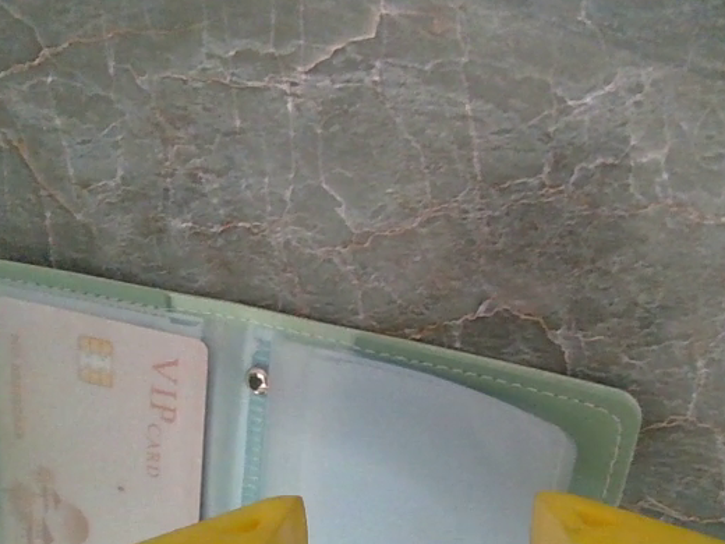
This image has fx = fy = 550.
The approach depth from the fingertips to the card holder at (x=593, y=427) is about 2 centimetres.
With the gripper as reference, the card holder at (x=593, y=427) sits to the right.
